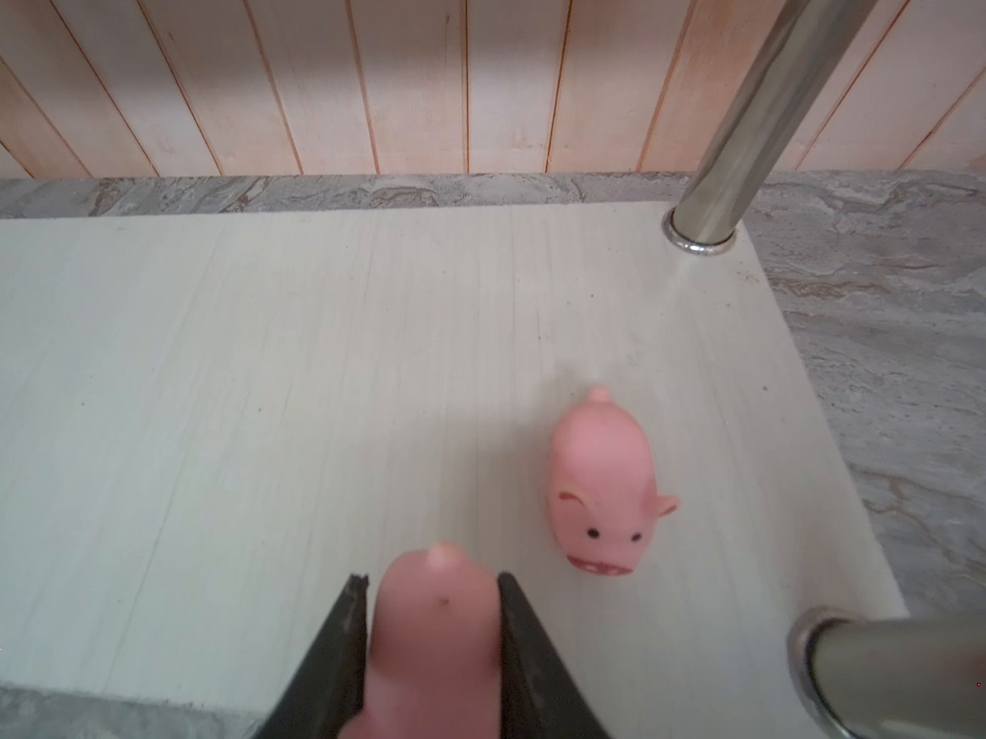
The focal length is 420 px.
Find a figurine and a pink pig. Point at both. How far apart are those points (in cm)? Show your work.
Figurine: pixel (431, 683), depth ≈ 7.3 cm
Pink pig: pixel (605, 503), depth ≈ 11.8 cm
Gap in the image plane ≈ 5.1 cm
Depth gap = 11.8 - 7.3 = 4.5 cm
Distance = √(gap in the image plane² + depth gap²) = √(5.1² + 4.5²) = 6.8 cm
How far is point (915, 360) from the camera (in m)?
0.222
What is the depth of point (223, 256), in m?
0.221
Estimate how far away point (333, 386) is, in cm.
17.5
